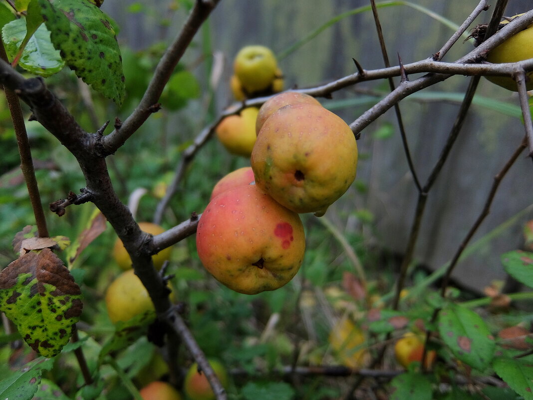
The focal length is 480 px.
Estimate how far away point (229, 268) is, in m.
0.214
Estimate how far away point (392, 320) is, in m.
0.317
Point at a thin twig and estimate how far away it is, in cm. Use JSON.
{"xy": [482, 214], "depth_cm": 29.4}
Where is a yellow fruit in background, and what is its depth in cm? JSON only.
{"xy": [127, 297], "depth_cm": 33.3}
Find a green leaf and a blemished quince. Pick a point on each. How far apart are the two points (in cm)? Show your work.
Green leaf: at (466, 335), depth ≈ 26.8 cm
Blemished quince: at (304, 158), depth ≈ 19.8 cm
Offset across the image ≈ 13.5 cm
Depth offset = 26.8 - 19.8 = 7.0 cm
Straight-line distance = sqrt(offset across the image^2 + depth offset^2) = sqrt(13.5^2 + 7.0^2) = 15.2 cm
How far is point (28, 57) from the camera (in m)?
0.209
